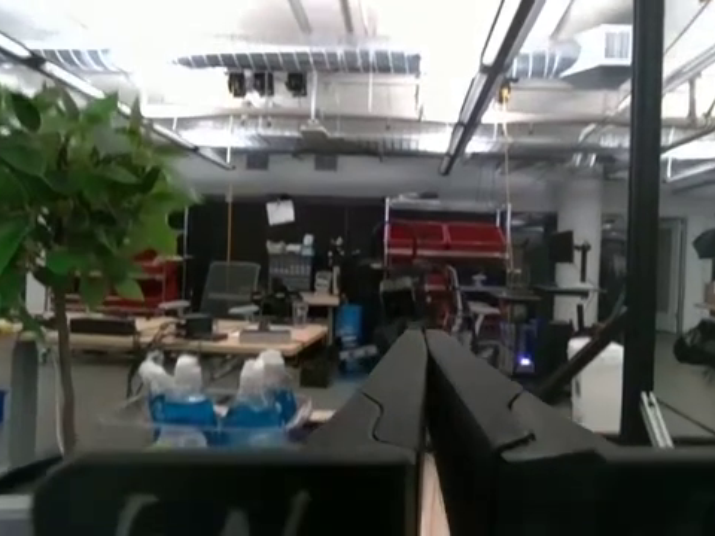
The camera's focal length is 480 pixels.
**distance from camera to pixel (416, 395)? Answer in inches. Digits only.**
2.9

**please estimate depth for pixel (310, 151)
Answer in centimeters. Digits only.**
501.8

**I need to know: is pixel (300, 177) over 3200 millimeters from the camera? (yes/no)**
yes

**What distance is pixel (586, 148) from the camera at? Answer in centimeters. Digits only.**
475.1

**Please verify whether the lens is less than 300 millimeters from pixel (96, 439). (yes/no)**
no

